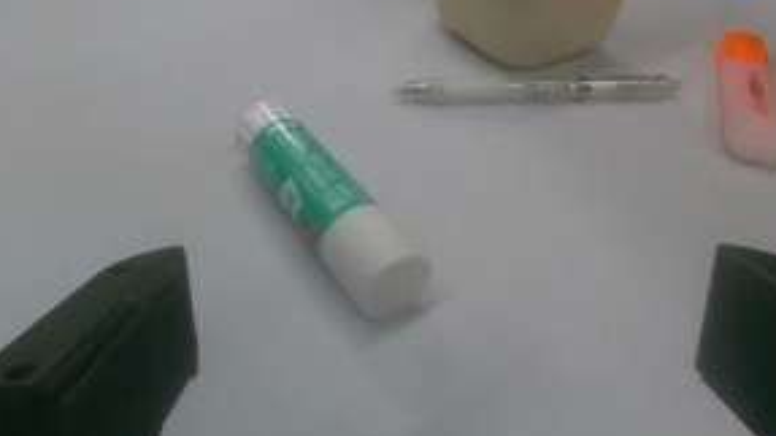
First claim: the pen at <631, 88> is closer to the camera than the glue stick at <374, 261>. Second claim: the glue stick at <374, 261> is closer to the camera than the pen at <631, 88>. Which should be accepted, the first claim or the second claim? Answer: the second claim
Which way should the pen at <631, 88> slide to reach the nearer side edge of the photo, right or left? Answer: right
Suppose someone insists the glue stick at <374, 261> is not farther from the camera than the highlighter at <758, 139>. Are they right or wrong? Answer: right
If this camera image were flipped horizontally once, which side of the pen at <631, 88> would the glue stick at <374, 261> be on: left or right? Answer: right
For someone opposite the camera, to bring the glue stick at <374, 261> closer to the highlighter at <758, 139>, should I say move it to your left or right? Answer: left
